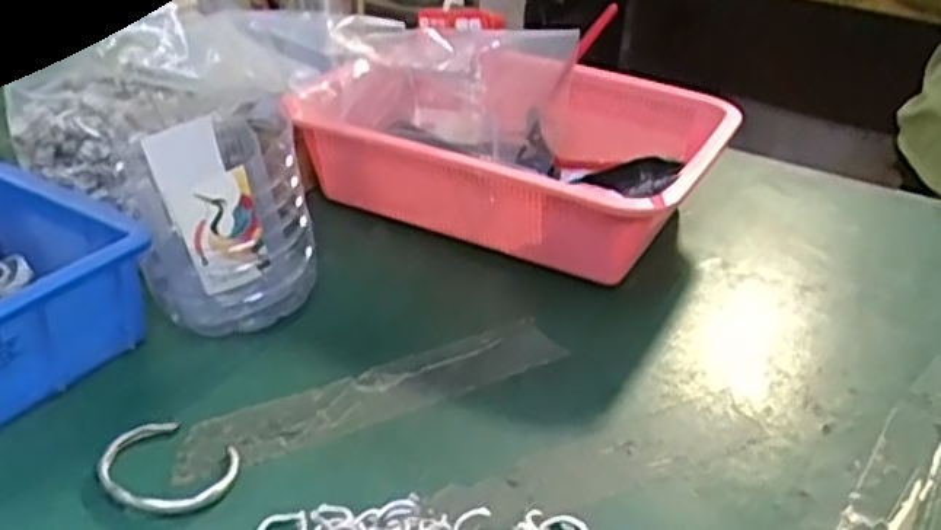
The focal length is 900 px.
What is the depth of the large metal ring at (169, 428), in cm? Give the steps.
Endpoints: (95, 467), (240, 467)
Actual size ≈ 7.0 cm
Size in pixels = 240 - 95 = 145 px
Depth = focal length * actual size / size in pixels = 900 * 7.0 / 145 = 43.4 cm
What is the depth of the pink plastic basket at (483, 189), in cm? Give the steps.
Endpoints: (287, 96), (672, 213)
Actual size ≈ 30.1 cm
Size in pixels = sqrt((672 - 287)^2 + (213 - 96)^2) = 402 px
Depth = focal length * actual size / size in pixels = 900 * 30.1 / 402 = 67.4 cm
